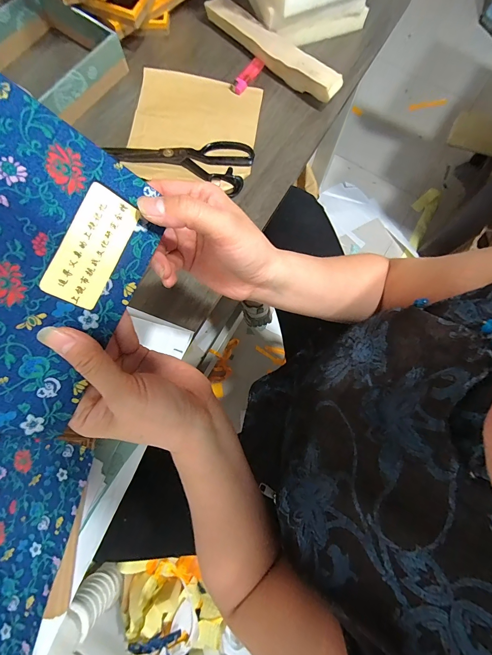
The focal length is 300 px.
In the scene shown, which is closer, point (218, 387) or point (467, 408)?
point (467, 408)

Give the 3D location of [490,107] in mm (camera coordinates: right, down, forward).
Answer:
(1127, -1017, 1403)

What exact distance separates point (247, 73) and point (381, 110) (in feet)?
3.98

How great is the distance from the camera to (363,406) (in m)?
0.27

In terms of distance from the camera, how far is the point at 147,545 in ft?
1.55

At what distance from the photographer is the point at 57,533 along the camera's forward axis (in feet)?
1.04

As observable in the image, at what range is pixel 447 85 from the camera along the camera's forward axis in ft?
4.57

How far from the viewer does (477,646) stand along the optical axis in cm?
14.2

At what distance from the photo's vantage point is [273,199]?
48.2 centimetres

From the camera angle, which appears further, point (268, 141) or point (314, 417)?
point (268, 141)

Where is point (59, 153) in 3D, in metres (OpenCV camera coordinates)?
(-0.106, -0.099, 0.174)

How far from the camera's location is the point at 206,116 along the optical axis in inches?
20.16

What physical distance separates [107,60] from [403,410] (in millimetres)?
651

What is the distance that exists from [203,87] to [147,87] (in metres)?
0.10

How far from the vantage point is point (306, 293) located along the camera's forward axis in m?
0.30

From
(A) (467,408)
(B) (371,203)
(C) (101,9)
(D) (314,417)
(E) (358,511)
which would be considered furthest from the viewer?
(B) (371,203)

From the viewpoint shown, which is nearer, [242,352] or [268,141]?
[268,141]

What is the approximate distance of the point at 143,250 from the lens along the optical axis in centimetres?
21.1

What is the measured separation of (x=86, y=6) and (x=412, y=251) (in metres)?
1.21

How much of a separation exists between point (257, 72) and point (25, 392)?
61.3 cm

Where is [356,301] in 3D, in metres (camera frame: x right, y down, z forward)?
(0.127, -0.030, 0.350)

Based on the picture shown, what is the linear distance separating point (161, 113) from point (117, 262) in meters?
0.44

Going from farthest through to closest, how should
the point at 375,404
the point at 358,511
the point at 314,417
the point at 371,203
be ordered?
the point at 371,203, the point at 314,417, the point at 375,404, the point at 358,511
